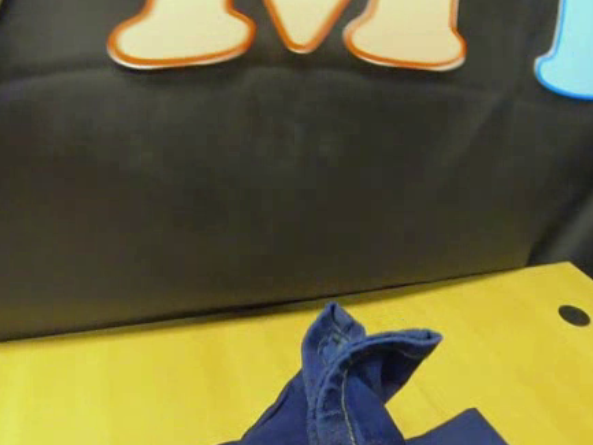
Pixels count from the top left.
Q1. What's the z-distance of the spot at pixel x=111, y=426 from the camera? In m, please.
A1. ~0.302 m

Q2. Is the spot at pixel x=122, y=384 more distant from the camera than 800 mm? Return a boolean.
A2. False

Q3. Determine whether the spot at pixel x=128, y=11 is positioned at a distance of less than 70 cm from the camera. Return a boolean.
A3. True

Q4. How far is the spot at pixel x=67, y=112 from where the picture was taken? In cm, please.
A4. ~29.9 cm

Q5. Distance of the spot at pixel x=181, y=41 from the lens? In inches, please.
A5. ~11.8 in

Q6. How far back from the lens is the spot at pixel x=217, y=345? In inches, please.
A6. ~15.7 in

